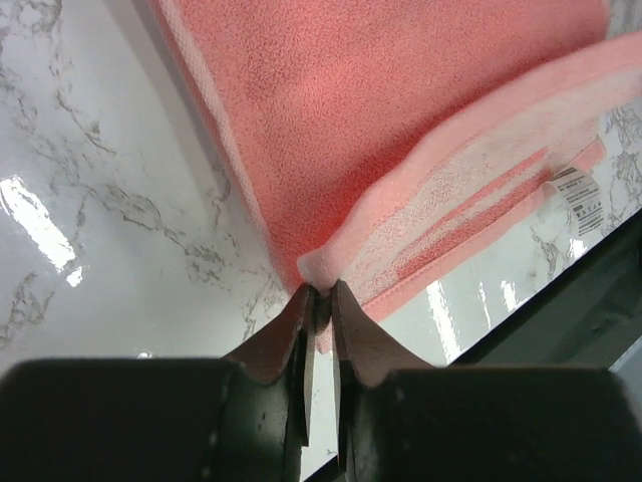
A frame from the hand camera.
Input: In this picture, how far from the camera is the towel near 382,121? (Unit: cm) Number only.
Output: 17.8
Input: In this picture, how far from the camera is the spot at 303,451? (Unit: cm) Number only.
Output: 21.0
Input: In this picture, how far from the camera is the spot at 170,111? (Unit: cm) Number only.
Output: 14.4
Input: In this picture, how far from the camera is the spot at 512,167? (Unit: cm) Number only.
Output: 21.9
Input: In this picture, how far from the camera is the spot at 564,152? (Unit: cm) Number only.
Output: 24.6
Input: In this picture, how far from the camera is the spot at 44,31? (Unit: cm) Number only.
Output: 12.3
